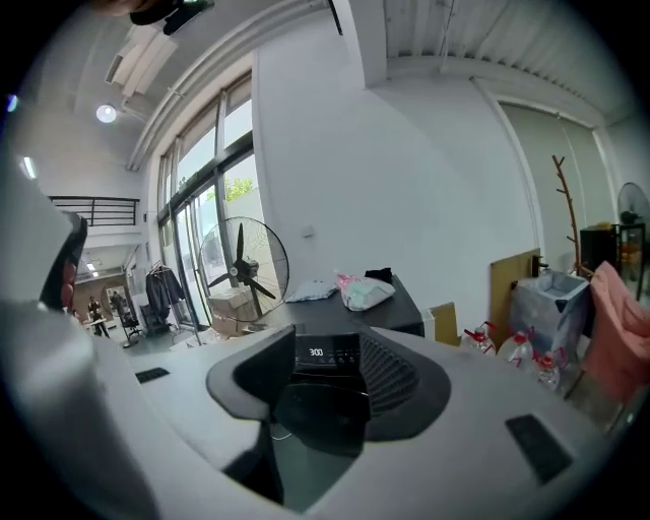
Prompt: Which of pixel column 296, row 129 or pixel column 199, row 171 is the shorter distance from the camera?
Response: Pixel column 296, row 129

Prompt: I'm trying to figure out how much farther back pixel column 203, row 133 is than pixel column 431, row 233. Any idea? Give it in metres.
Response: 1.09 m

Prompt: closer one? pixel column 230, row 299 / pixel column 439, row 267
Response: Pixel column 439, row 267

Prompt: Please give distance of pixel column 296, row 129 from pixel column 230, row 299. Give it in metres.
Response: 1.93 m

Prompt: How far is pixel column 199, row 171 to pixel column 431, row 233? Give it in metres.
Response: 3.65 m

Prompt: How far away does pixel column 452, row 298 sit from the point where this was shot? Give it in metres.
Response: 1.11 m

